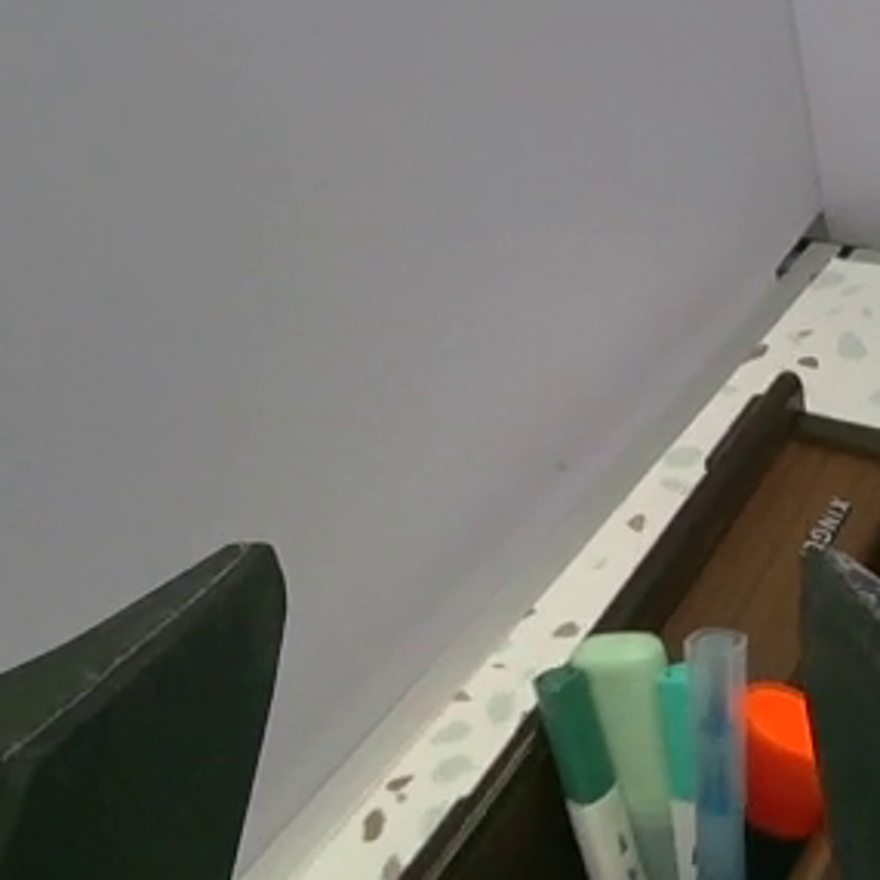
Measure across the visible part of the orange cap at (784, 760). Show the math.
Physical size ~ 3.5 cm
Edges: (784, 684), (784, 838)
Apparent size = 838 - 684 = 154 px
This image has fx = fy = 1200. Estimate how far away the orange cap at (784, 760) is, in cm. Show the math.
Depth = focal length * physical size / apparent size = 1200 * 3.5 / 154 = 27.3 cm
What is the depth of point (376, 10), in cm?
44.7
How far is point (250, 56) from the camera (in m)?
0.41
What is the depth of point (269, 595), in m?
0.14
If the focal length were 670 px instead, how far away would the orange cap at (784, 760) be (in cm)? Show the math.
Depth = focal length * physical size / apparent size = 670 * 3.5 / 154 = 15.2 cm
